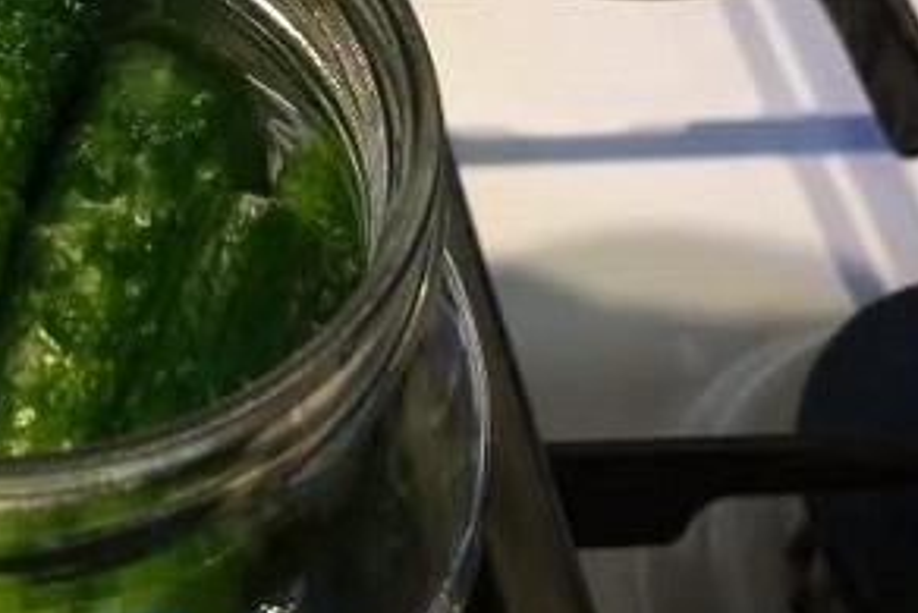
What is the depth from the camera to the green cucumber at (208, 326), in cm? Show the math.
Opposite edges: (267, 196), (137, 430)
Physical span across the line of sight ≈ 3.3 cm
Span in pixels = sqrt((267 - 137)^2 + (430 - 196)^2) = 268 px
Focal length ≈ 2470 px
Distance = focal length * physical span / span in pixels = 2470 * 3.3 / 268 = 30.4 cm
